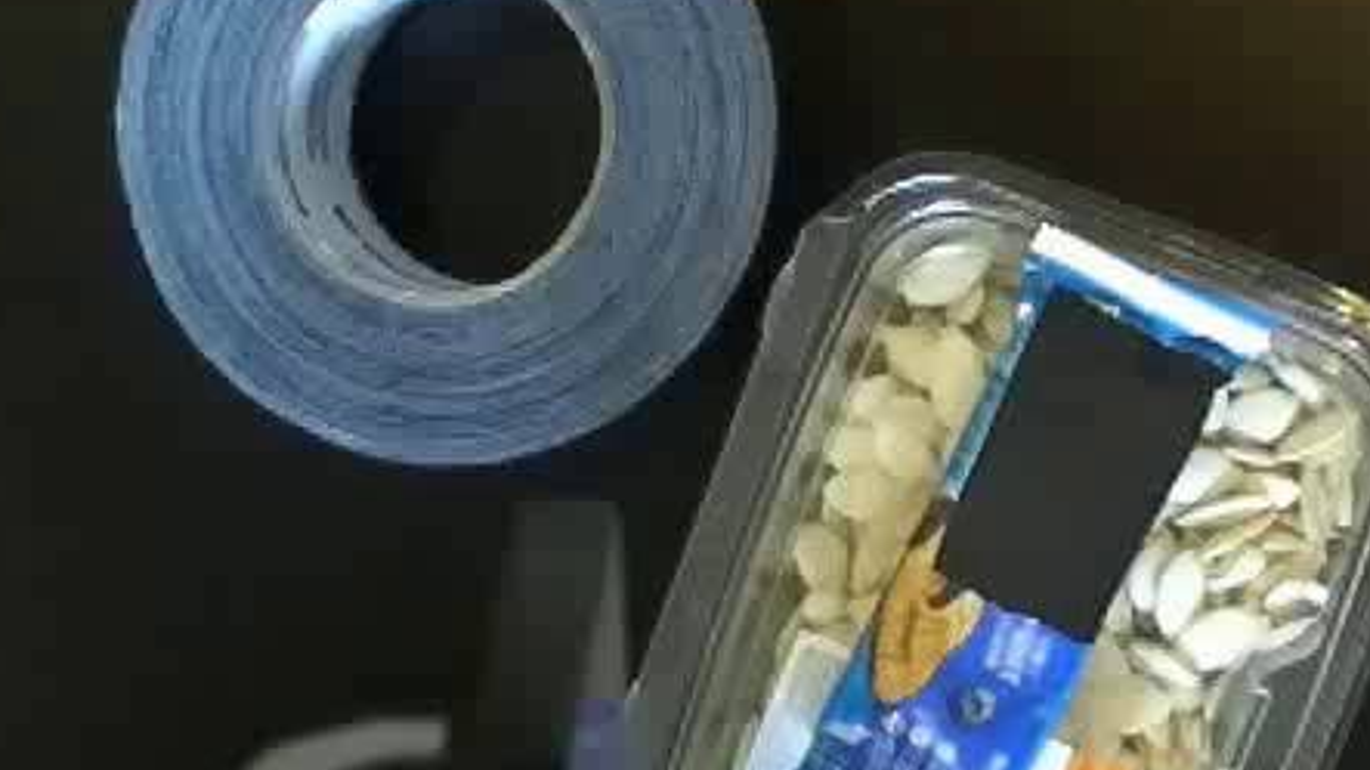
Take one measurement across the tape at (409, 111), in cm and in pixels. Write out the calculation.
Physical size ~ 15.4 cm
Endpoints: (134, 19), (756, 227)
Apparent size = sqrt((756 - 134)**2 + (227 - 19)**2) = 656 px
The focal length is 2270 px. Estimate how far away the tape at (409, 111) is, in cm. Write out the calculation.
Distance from the camera = focal length * physical size / apparent size = 2270 * 15.4 / 656 = 53.3 cm
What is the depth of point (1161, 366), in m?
0.47
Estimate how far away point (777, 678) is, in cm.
49.3
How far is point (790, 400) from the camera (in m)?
0.49
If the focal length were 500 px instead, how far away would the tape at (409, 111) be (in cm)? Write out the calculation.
Distance from the camera = focal length * physical size / apparent size = 500 * 15.4 / 656 = 11.7 cm
